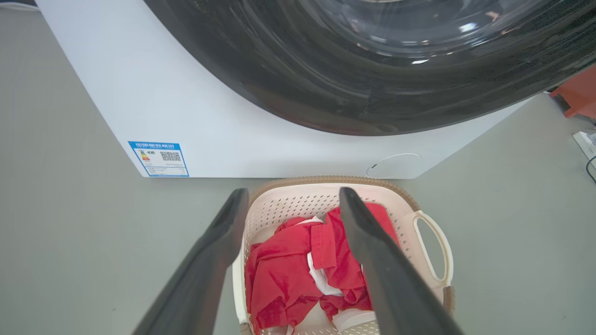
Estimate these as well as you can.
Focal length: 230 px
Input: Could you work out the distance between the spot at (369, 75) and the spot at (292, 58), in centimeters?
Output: About 8.7 centimeters, straight-line.
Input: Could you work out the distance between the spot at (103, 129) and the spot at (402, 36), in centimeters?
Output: About 55.7 centimeters, straight-line.
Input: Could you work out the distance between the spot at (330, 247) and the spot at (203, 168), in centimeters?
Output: About 24.7 centimeters, straight-line.
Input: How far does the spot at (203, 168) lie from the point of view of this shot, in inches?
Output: 15.0 inches.
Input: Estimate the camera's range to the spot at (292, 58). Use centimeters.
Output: Its depth is about 20.2 centimeters.
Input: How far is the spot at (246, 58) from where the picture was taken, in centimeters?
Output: Close to 18.9 centimeters.
